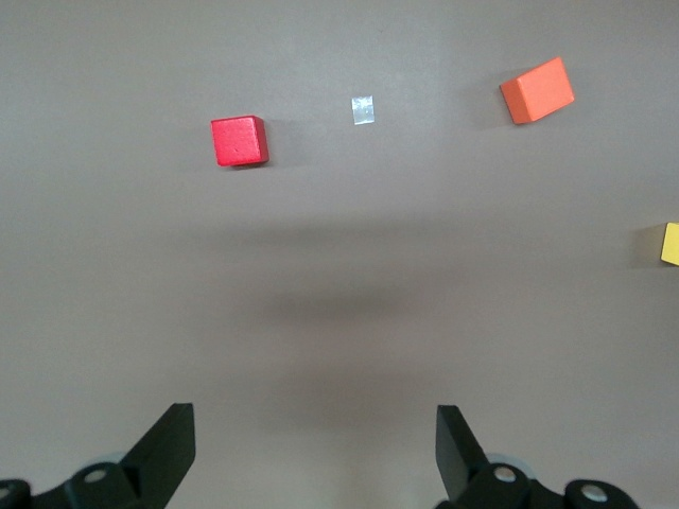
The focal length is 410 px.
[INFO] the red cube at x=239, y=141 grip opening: 5.8 cm
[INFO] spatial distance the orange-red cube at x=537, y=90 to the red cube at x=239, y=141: 32.5 cm
